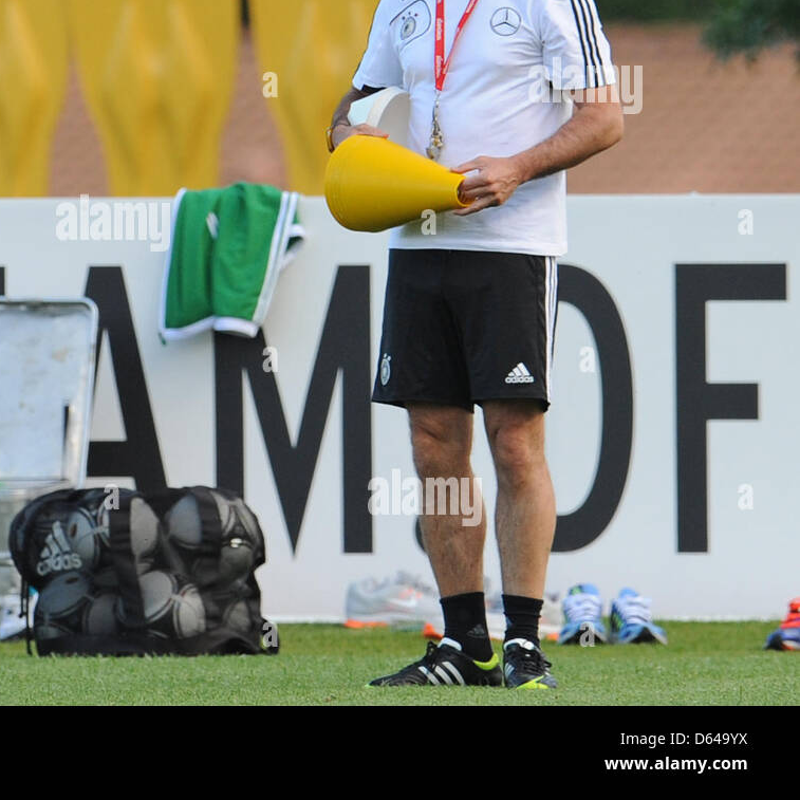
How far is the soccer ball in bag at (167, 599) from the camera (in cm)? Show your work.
Opposite edges: (118, 605), (204, 605)
Actual size ≈ 24.9 cm
Size in the image = 204 − 118 = 86 px
Focal length ≈ 4460 px
Depth = focal length × actual size ÷ size in the image = 4460 × 24.9 ÷ 86 = 1291.3 cm
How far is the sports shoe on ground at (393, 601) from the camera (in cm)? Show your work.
Opposite edges: (344, 600), (440, 606)
Actual size ≈ 32.7 cm
Size in the image = √((440 − 344)² + (606 − 600)²) = 96 px
Depth = focal length × actual size ÷ size in the image = 4460 × 32.7 ÷ 96 = 1519.2 cm
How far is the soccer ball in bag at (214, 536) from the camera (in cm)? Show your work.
Opposite edges: (165, 536), (263, 536)
Actual size ≈ 28.8 cm
Size in the image = 263 − 165 = 98 px
Depth = focal length × actual size ÷ size in the image = 4460 × 28.8 ÷ 98 = 1310.7 cm
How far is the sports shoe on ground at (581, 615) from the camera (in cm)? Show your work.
Opposite edges: (581, 584), (582, 646)
Actual size ≈ 20.0 cm
Size in the image = √((582 − 581)² + (646 − 584)²) = 62 px
Depth = focal length × actual size ÷ size in the image = 4460 × 20.0 ÷ 62 = 1438.7 cm
